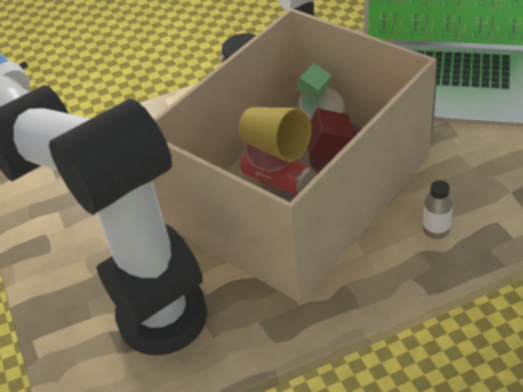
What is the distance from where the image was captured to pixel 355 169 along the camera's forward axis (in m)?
1.249

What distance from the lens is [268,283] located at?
1.312 meters

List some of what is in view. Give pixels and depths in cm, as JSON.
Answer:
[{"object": "cube", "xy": [328, 133], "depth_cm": 137.0}, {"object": "bottle", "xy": [437, 211], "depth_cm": 130.1}]

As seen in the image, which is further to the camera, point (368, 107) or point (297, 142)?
point (368, 107)

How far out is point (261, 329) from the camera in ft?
4.118

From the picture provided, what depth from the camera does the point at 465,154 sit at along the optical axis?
4.863 ft

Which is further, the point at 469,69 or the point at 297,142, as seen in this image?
the point at 469,69

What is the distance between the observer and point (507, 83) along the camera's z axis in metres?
1.591

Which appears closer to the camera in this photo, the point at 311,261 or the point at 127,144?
the point at 127,144

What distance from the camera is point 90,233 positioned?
143.1 centimetres

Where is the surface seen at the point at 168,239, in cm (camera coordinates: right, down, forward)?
(-13.4, 6.3, 117.0)

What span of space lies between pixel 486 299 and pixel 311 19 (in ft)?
3.746

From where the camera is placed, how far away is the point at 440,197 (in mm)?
1288

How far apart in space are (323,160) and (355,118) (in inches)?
5.79

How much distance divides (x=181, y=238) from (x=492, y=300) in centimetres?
133.0

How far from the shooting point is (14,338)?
231.3 cm

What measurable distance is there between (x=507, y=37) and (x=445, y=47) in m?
0.123

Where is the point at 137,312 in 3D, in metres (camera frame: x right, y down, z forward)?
(-0.176, 0.165, 1.151)
